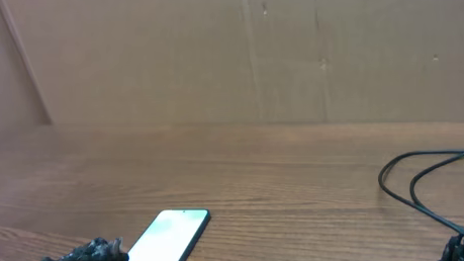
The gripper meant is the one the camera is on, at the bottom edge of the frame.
1. How much more must the gripper move forward for its fingers to be level with the phone? (Unit: mm)
219
2. Estimate how far the phone sits to the left or right of the gripper tips. (Unit: mm)
141 left
